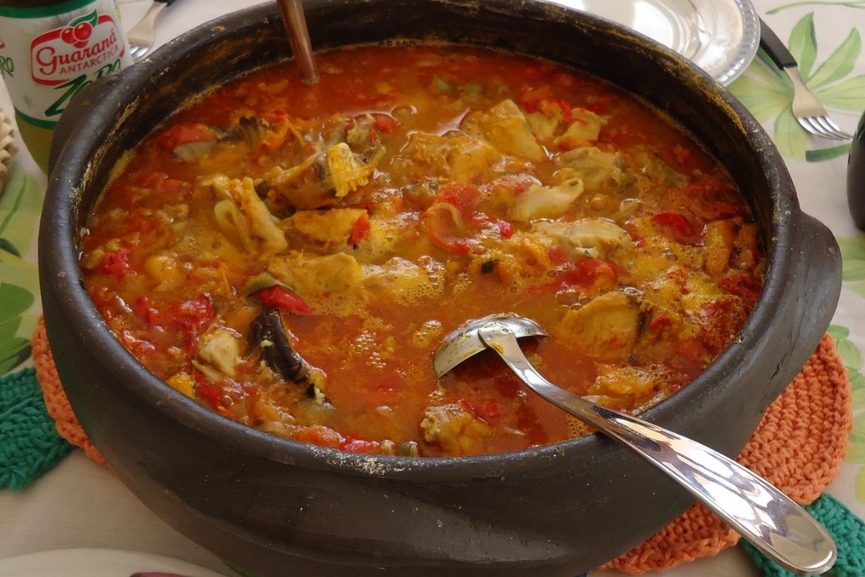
Q1. What depth would a depth sensor at the camera report for the stew in pot seen at <419, 247> (centimeters)? Answer in JSON.
A1. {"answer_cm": 59.9}

Q2. i need the depth for the fork seen at <800, 91>
Measure in centimeters. Answer in JSON.
A2. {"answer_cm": 77.8}

Q3. How far from the camera would you say the red tomato piece seen at <284, 300> is (centimeters)? Answer in JSON.
A3. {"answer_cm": 57.2}

